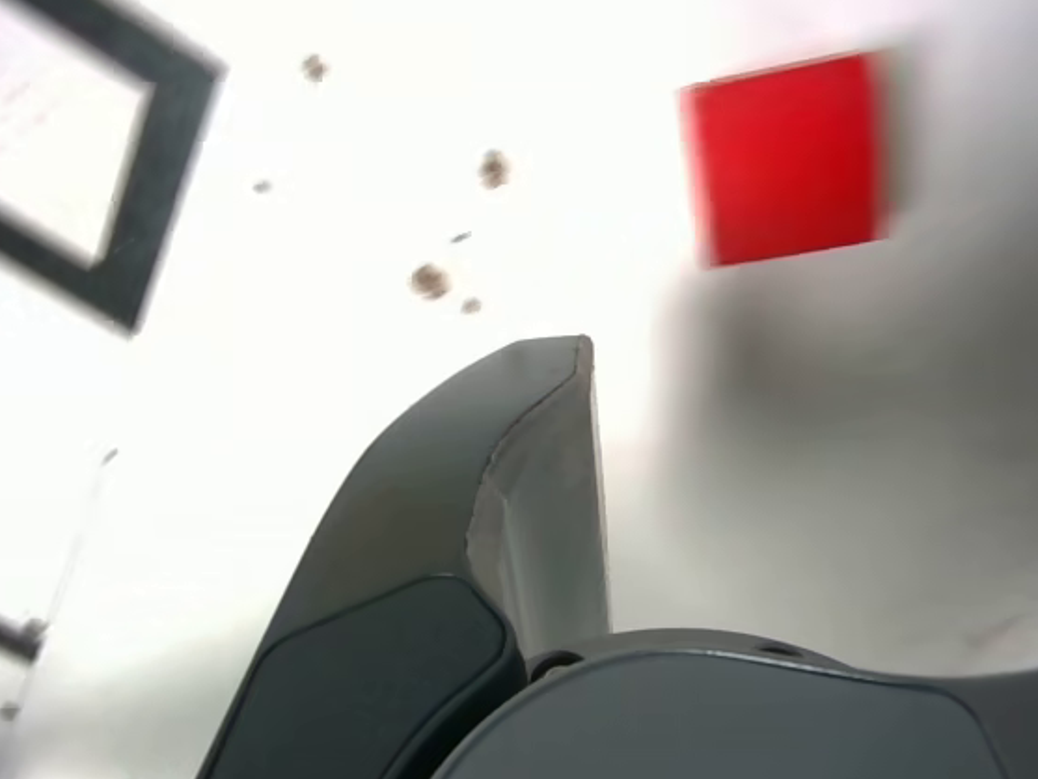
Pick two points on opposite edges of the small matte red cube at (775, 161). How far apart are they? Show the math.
Physical span ≈ 4.0 cm
Edge pixels: (695, 173), (874, 148)
Span in pixels = √((874 - 695)² + (173 - 148)²) = 181 px
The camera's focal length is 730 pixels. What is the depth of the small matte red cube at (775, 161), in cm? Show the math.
Depth = focal length × physical span / span in pixels = 730 × 4.0 / 181 = 16.1 cm
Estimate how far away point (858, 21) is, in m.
0.18
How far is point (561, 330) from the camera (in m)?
0.23
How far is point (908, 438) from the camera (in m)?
0.23
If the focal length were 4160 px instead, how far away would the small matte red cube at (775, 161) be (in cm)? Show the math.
Depth = focal length × physical span / span in pixels = 4160 × 4.0 / 181 = 91.9 cm
